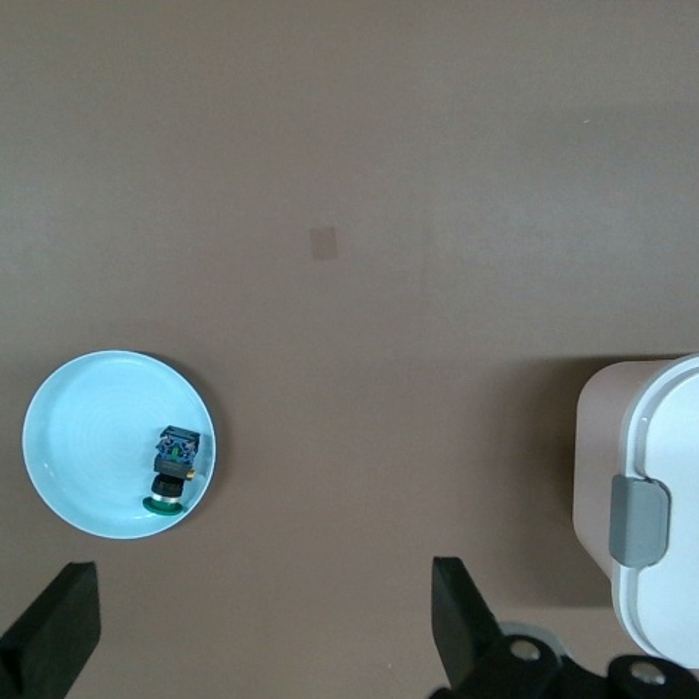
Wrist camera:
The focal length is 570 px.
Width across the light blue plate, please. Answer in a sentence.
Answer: To fit around the light blue plate, the fingers should spread 18.3 centimeters.
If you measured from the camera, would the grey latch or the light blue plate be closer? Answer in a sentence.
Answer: Of the grey latch and the light blue plate, nearest the camera position is the grey latch.
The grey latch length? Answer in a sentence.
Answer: In the real world, the longest dimension of the grey latch is about 6.3 centimeters.
